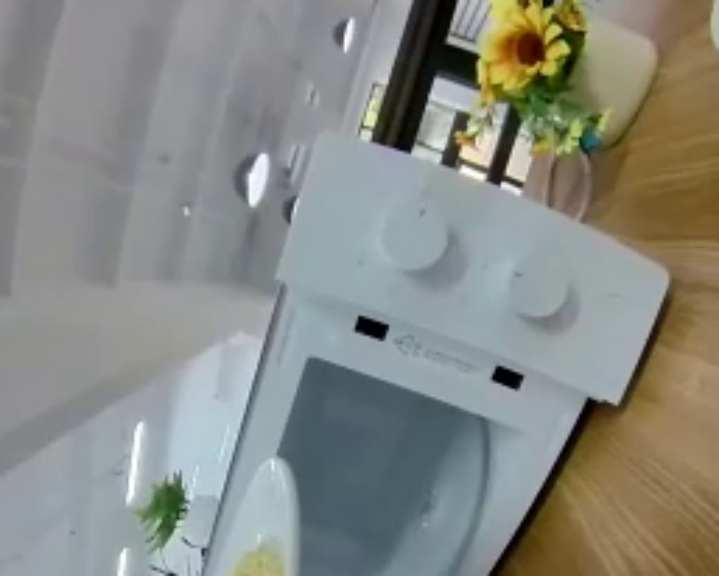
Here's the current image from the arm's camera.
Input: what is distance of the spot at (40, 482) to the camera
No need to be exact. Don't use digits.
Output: two hundred eighty-five centimetres
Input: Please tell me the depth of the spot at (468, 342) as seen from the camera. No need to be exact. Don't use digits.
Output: twenty-seven centimetres
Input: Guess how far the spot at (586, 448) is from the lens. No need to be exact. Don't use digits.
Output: thirty centimetres
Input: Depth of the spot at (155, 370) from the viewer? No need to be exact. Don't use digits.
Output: two hundred eighty-three centimetres
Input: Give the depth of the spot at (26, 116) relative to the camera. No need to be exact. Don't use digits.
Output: two hundred sixty-three centimetres
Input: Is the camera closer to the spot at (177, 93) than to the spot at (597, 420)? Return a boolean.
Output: false
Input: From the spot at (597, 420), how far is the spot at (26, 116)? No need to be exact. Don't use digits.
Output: three hundred seventy-eight centimetres
